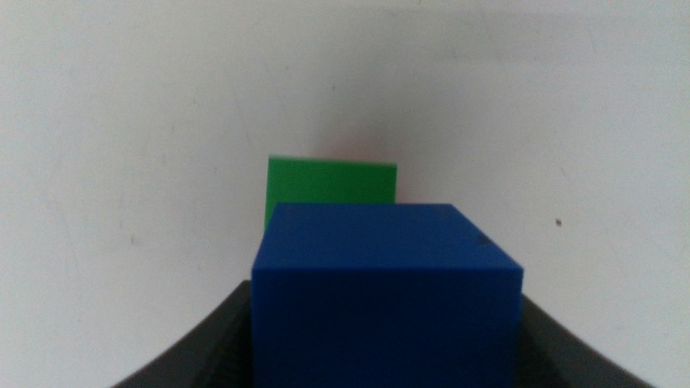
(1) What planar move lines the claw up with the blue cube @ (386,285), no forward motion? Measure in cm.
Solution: 0.3 centimeters to the right / 2.1 centimeters up
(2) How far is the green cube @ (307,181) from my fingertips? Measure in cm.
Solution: approximately 9.2 centimeters
